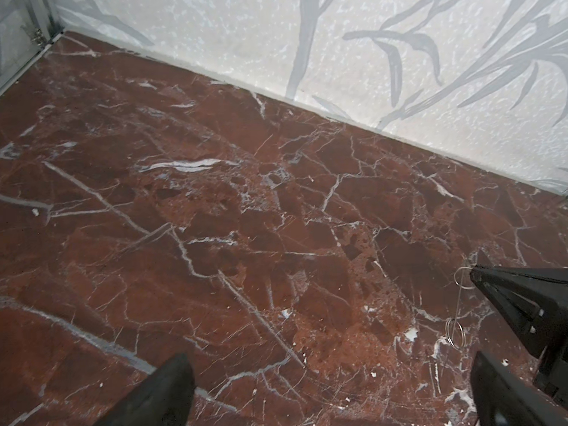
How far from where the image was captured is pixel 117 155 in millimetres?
405

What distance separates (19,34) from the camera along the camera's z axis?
0.487 meters

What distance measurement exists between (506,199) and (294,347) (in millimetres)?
574

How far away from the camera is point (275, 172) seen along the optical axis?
17.81 inches

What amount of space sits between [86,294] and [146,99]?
0.272 metres

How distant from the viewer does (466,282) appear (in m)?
0.436

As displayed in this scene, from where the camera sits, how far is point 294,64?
1.733 feet

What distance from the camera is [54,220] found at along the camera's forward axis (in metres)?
0.348

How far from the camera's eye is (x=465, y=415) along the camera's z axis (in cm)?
33.3

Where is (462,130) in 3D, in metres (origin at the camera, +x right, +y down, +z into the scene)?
(0.403, -0.174, 0.589)

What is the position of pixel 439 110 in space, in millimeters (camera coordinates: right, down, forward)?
(330, -203, 558)

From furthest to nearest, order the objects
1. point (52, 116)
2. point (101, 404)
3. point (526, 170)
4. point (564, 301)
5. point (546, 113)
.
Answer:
1. point (526, 170)
2. point (546, 113)
3. point (52, 116)
4. point (101, 404)
5. point (564, 301)

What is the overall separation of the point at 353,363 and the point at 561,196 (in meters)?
0.751

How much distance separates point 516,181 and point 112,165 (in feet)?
2.670

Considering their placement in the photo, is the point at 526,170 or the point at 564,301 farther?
the point at 526,170

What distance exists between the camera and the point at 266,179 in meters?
0.442

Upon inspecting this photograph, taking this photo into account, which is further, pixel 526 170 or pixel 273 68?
pixel 526 170

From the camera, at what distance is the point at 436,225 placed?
483mm

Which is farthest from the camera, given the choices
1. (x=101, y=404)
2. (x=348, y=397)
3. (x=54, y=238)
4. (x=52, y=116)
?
(x=52, y=116)

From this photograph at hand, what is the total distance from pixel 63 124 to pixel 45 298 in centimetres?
20.9

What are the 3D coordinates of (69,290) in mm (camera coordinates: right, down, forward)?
(-200, 69, 318)

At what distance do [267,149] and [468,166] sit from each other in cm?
46.8

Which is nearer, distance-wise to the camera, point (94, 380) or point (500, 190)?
point (94, 380)
